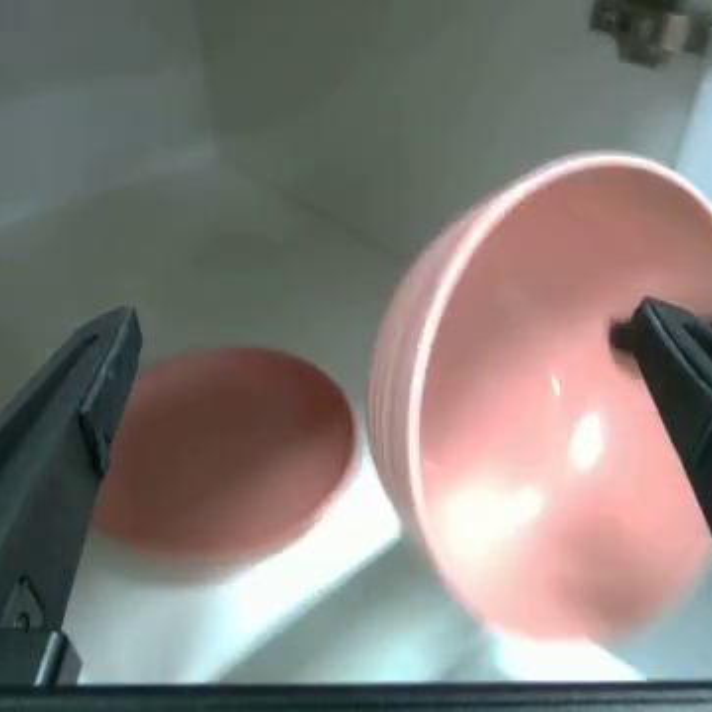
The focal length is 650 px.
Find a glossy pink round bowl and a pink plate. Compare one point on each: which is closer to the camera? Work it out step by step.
Glossy pink round bowl: at (536, 485), depth ≈ 24.9 cm
Pink plate: at (234, 444), depth ≈ 40.0 cm
Comparison: 24.9 < 40.0
Closer: glossy pink round bowl
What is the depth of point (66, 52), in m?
0.572
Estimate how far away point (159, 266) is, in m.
0.595
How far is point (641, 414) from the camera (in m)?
0.247
